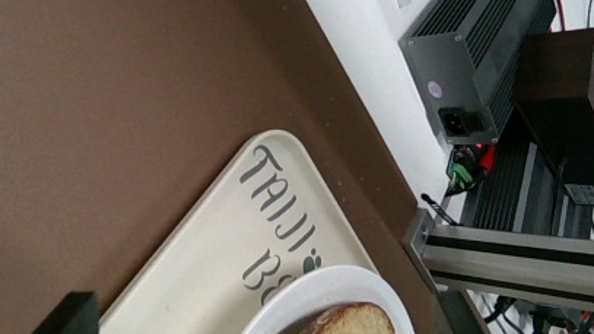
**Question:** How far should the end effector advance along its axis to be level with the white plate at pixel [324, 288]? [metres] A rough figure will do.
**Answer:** 0.18 m along the approach axis.

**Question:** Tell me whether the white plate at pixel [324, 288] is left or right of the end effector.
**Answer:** Right, I think.

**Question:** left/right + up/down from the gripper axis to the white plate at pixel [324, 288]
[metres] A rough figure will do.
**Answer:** Shift 0.02 m right and 0.08 m down.

